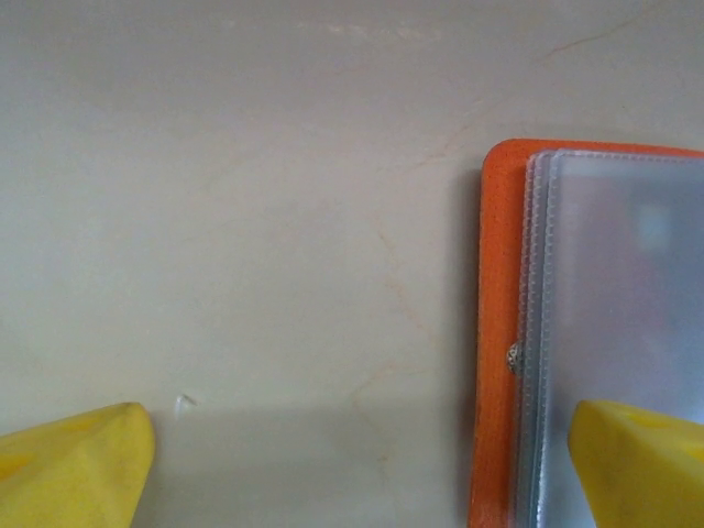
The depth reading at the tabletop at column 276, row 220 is 9.8 cm.
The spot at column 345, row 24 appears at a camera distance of 9.9 cm.
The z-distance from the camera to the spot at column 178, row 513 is 9.7 cm.
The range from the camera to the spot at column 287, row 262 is 9.9 cm.
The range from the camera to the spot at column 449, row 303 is 10.5 cm.
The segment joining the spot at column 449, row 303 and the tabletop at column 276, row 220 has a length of 4.6 cm.
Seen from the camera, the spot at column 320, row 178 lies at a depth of 9.9 cm.
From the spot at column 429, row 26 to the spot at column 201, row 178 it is 6.4 cm.
